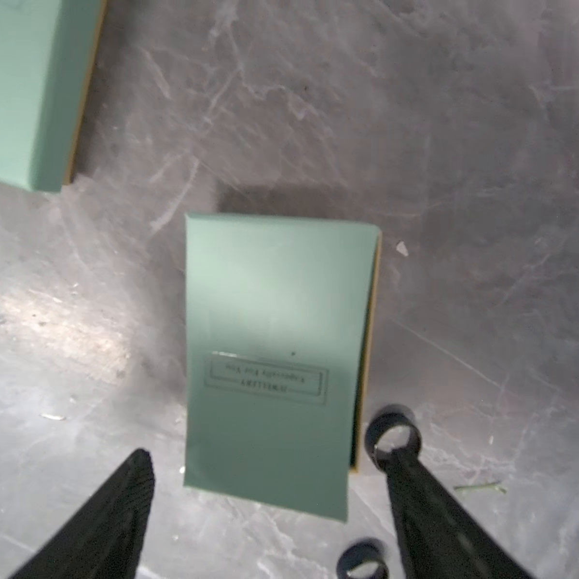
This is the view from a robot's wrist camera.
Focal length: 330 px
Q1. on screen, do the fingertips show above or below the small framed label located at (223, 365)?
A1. below

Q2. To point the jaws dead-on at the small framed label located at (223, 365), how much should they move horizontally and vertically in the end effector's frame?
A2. left 1 centimeter, up 3 centimeters

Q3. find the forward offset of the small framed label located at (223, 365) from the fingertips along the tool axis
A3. 1 centimeter

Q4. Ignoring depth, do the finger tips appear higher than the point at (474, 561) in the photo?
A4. yes

